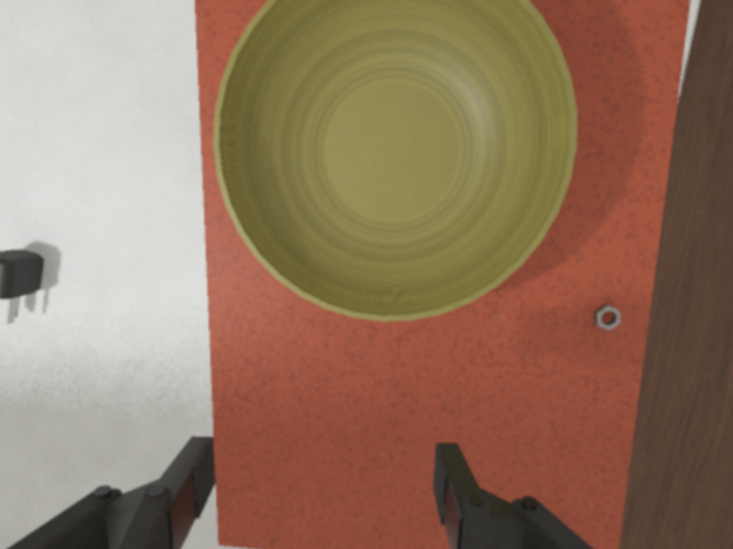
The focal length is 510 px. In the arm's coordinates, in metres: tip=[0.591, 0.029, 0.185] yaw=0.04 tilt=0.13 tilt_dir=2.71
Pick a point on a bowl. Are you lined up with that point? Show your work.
Bowl: pixel (394, 148)
Where the gripper would land: (366, 342)
Error right in the image ~ 0.013 m
Error up in the image ~ 0.121 m
Image right, in the arm's axes = (cos(yaw), sin(yaw)) = (cos(0.04), sin(0.04)) = (0.999, 0.040)
Image up, in the arm's axes = (-sin(yaw), cos(yaw)) = (-0.040, 0.999)
Move = error right * image right + error up * image up = 0.013 * (0.999, 0.040) + 0.121 * (-0.040, 0.999) = (0.008, 0.121) m
Target = tip + move = (0.591, 0.029) + (0.008, 0.121) = (0.599, 0.150) m
Length of the move = sqrt(0.008**2 + 0.121**2) = 0.121 m
Lined up (within 0.02 m)? 0.121 >= 0.02, so no
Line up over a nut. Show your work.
Nut: pixel (611, 323)
Where the gripper would land: (366, 342)
Error right in the image ~ 0.146 m
Error up in the image ~ 0.023 m
Image right, in the arm's axes = (cos(yaw), sin(yaw)) = (cos(0.04), sin(0.04)) = (0.999, 0.040)
Image up, in the arm's axes = (-sin(yaw), cos(yaw)) = (-0.040, 0.999)
Move = error right * image right + error up * image up = 0.146 * (0.999, 0.040) + 0.023 * (-0.040, 0.999) = (0.145, 0.029) m
Target = tip + move = (0.591, 0.029) + (0.145, 0.029) = (0.736, 0.058) m
Length of the move = sqrt(0.145**2 + 0.029**2) = 0.148 m
Lined up already (within 0.02 m)? 0.148 >= 0.02, so no
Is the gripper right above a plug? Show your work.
Plug: pixel (10, 279)
Where the gripper would land: (366, 342)
Error right in the image ~ -0.220 m
Error up in the image ~ 0.036 m
Image right, in the arm's axes = (cos(yaw), sin(yaw)) = (cos(0.04), sin(0.04)) = (0.999, 0.040)
Image up, in the arm's axes = (-sin(yaw), cos(yaw)) = (-0.040, 0.999)
Move = error right * image right + error up * image up = -0.220 * (0.999, 0.040) + 0.036 * (-0.040, 0.999) = (-0.221, 0.027) m
Target = tip + move = (0.591, 0.029) + (-0.221, 0.027) = (0.370, 0.056) m
Length of the move = sqrt((-0.221)**2 + 0.027**2) = 0.223 m
Lined up (within 0.02 m)? 0.223 >= 0.02, so no
